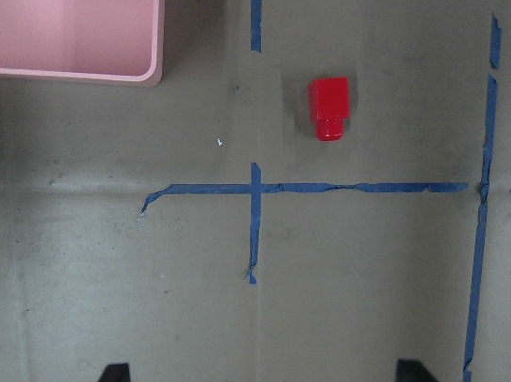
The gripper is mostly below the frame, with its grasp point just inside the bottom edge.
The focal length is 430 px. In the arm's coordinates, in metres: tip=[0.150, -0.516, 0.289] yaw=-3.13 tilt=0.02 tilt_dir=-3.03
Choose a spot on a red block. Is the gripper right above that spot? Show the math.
Red block: pixel (329, 108)
Going straight down, the gripper lands at: (236, 244)
Offset right in the image ~ 0.089 m
Offset up in the image ~ 0.134 m
Image right, in the arm's axes = (cos(yaw), sin(yaw)) = (cos(-3.13), sin(-3.13)) = (-1.000, -0.012)
Image up, in the arm's axes = (-sin(yaw), cos(yaw)) = (0.012, -1.000)
Move = offset right * image right + offset up * image up = 0.089 * (-1.000, -0.012) + 0.134 * (0.012, -1.000) = (-0.087, -0.135) m
Goal = tip + move = (0.150, -0.516) + (-0.087, -0.135) = (0.063, -0.651) m
Distance to move = sqrt((-0.087)**2 + (-0.135)**2) = 0.161 m
Lined up (within 0.02 m)? 0.161 >= 0.02, so no
